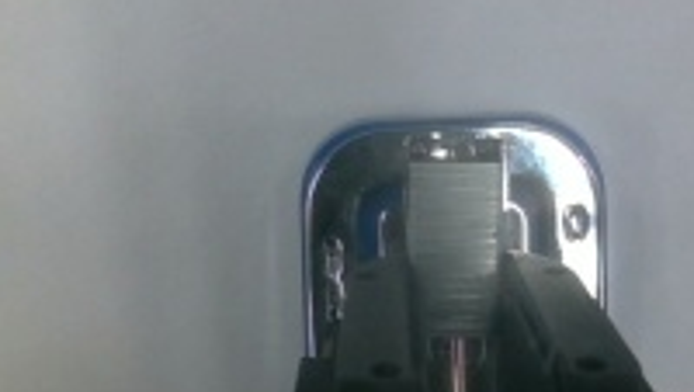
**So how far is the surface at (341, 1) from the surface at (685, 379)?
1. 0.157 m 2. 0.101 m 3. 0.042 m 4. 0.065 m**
2.

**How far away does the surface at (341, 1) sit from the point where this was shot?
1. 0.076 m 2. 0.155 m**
2.

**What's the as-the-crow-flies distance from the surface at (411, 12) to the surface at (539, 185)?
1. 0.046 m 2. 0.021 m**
1.

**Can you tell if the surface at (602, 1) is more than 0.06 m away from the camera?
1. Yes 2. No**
1.

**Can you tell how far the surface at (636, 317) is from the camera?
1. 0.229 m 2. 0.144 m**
2.

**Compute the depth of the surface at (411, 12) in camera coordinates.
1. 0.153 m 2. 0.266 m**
1.

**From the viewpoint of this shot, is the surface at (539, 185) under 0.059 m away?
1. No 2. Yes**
1.

